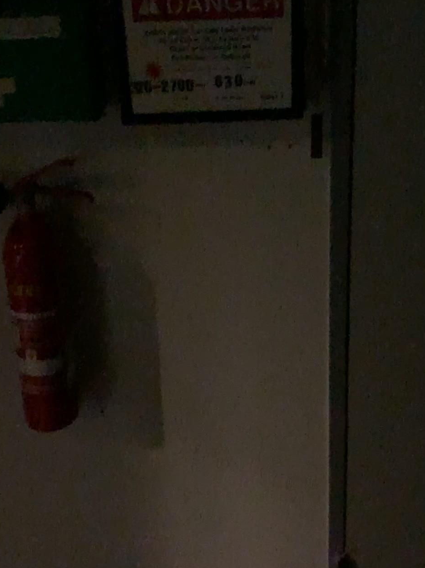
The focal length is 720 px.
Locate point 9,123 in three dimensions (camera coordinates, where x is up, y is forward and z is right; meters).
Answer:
(0.27, 1.21, -0.34)

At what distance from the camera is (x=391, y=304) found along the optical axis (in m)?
1.40

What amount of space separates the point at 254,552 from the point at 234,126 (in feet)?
3.25

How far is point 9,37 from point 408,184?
2.39ft

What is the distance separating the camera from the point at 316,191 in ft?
4.31

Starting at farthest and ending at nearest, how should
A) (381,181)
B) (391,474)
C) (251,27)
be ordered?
(391,474), (381,181), (251,27)

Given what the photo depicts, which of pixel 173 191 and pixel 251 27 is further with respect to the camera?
pixel 173 191

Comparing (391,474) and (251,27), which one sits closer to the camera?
(251,27)

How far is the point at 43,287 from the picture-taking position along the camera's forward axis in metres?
1.32

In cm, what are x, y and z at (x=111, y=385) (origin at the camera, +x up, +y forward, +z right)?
(-21, 152, -21)

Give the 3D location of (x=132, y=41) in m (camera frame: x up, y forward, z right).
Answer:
(0.39, 1.14, -0.13)

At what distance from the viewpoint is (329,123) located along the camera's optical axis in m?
1.24

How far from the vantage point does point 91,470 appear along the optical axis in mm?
1618

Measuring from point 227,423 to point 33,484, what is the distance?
455mm

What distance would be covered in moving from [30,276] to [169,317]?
0.29m

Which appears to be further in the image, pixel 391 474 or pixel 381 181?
pixel 391 474

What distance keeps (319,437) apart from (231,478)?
0.22 metres

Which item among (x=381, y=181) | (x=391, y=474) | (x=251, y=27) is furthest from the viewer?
(x=391, y=474)

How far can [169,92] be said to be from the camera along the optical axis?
118cm

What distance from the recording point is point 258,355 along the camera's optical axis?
1476 millimetres

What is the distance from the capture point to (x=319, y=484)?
1.61 metres

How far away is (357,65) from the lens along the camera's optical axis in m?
1.21

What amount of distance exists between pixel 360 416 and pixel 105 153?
29.4 inches
